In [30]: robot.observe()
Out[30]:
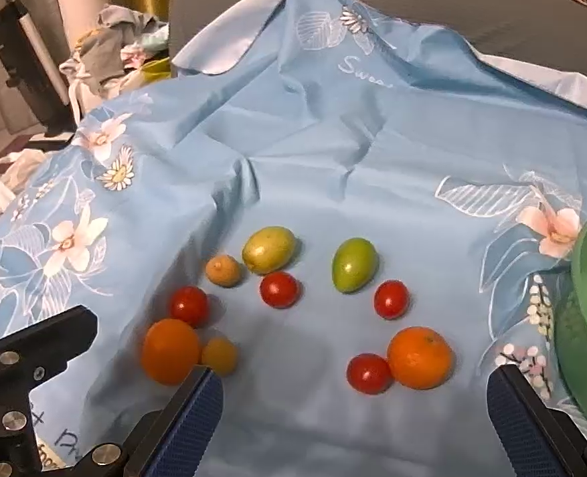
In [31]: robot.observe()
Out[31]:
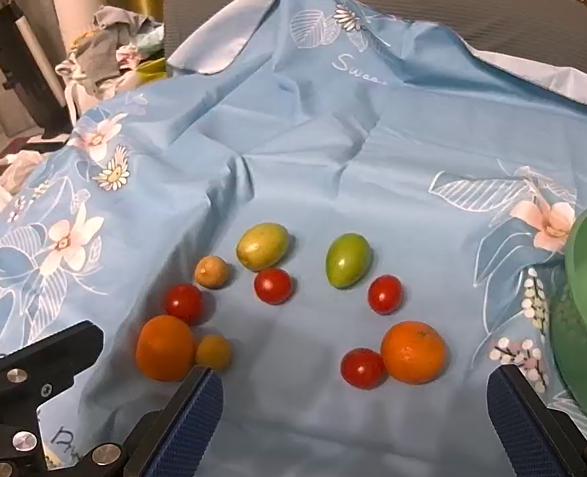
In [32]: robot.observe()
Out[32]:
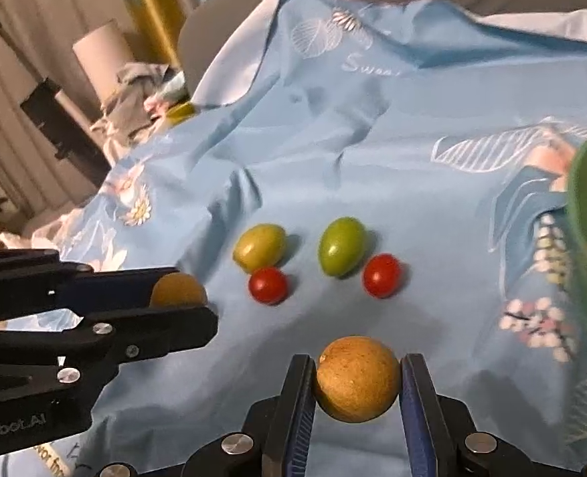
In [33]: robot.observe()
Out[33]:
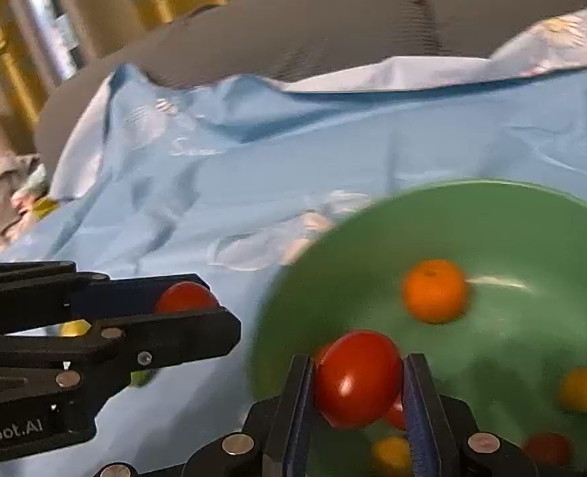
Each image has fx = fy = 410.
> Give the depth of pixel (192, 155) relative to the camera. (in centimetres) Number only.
61.9
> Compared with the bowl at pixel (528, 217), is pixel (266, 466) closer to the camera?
yes
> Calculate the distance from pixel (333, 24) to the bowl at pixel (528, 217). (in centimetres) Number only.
43.2
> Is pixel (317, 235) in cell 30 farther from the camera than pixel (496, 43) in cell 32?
no
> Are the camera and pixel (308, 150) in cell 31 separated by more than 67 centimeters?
no
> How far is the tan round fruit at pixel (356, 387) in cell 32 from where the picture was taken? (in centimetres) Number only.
10.2
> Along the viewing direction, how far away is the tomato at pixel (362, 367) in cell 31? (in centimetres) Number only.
24.8
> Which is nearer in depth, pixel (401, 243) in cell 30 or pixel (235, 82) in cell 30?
pixel (401, 243) in cell 30
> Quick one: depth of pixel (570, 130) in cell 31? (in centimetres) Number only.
45.0
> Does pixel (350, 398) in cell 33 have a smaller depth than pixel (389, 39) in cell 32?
yes
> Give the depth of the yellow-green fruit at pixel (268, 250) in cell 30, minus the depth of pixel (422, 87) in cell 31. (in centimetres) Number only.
-23.5
